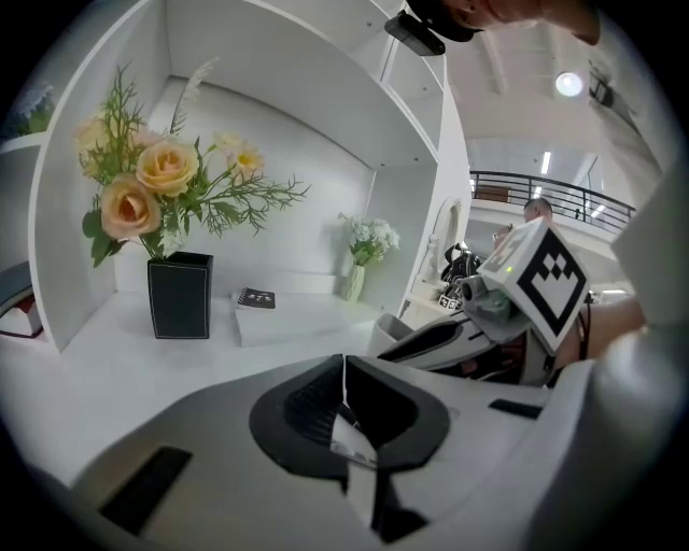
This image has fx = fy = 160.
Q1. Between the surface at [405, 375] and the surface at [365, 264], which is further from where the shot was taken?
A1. the surface at [365, 264]

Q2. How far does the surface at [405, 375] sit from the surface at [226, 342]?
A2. about 10.6 in

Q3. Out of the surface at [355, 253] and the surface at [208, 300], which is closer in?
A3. the surface at [208, 300]

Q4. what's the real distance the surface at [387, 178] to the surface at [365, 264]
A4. about 12.8 in

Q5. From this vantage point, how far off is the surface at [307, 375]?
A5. about 3.0 in

